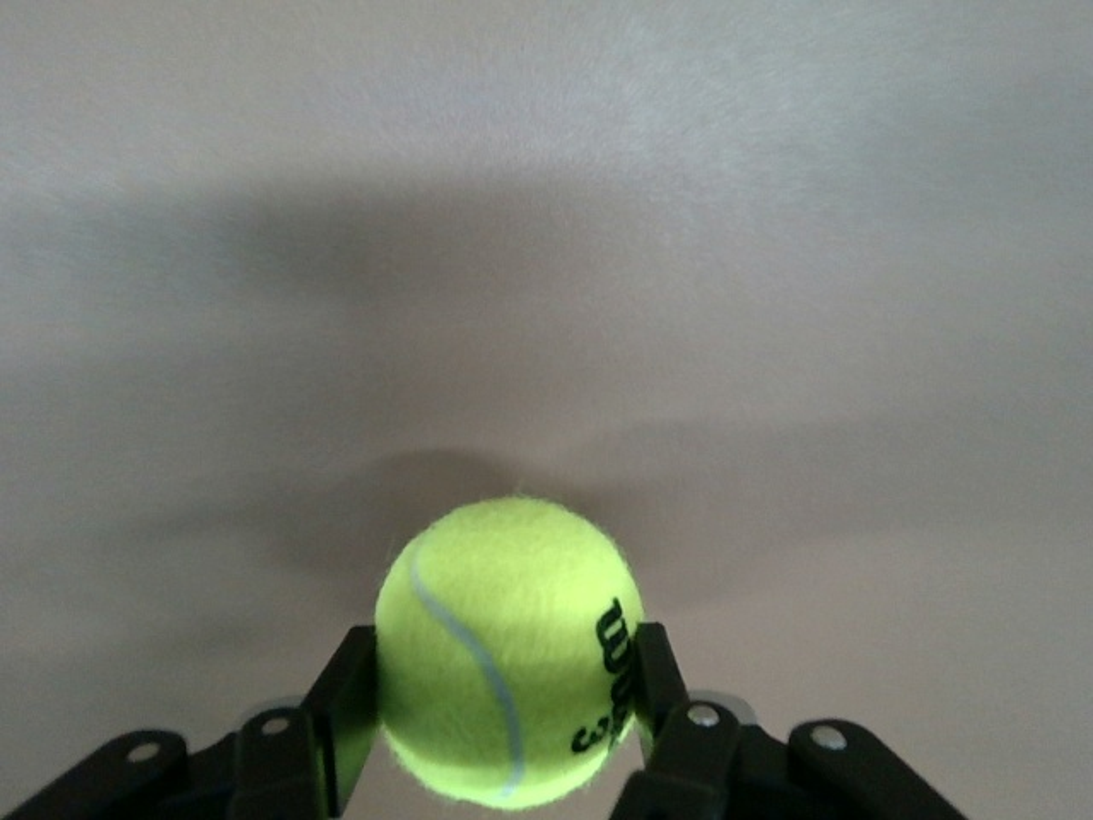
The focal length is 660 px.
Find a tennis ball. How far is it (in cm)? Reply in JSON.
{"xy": [508, 650], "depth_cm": 12.6}
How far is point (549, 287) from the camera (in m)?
0.194
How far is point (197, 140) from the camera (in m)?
0.178
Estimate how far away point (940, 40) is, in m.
0.175
